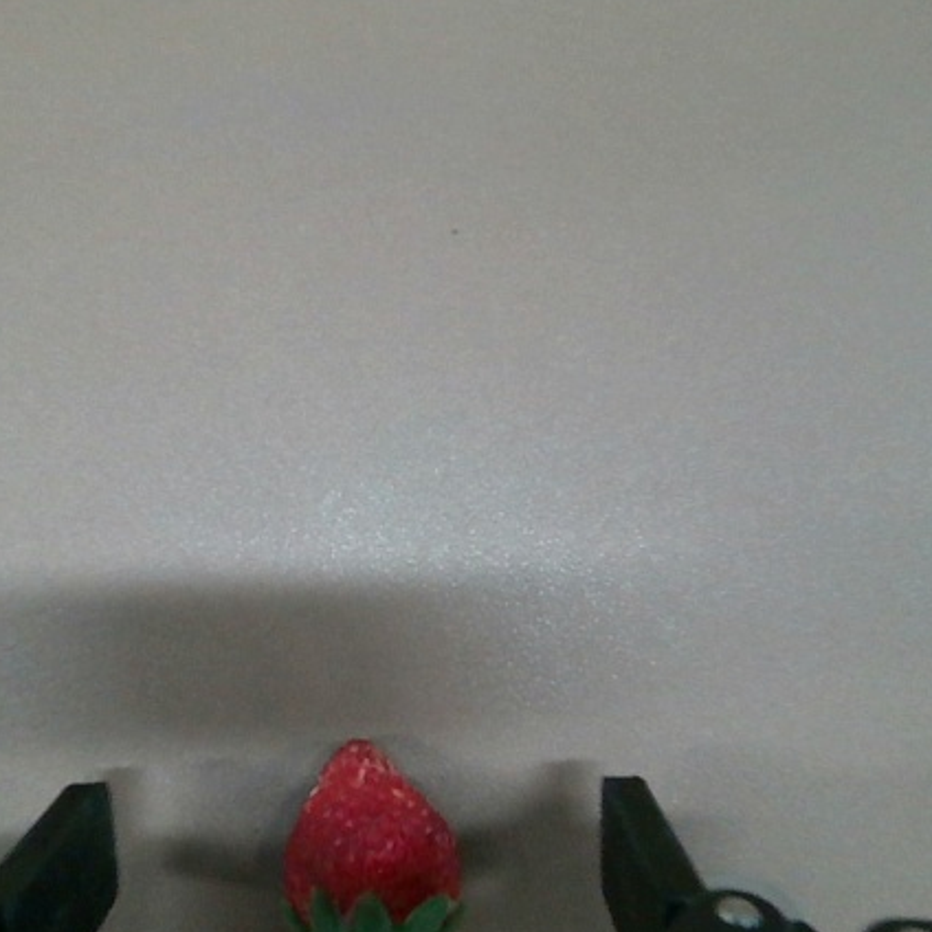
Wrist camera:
Q: I need to know whether the strawberry is less than 3 cm from the hand's fingertips. True or false?
A: True.
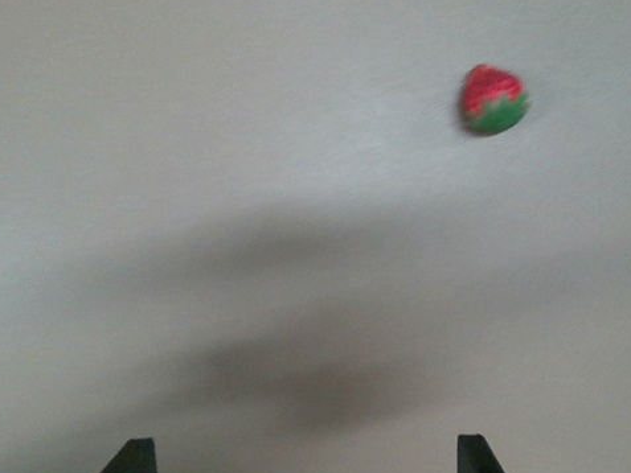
Q: I need to know whether the strawberry is less than 8.4 cm from the hand's fingertips. True or false?
A: False.
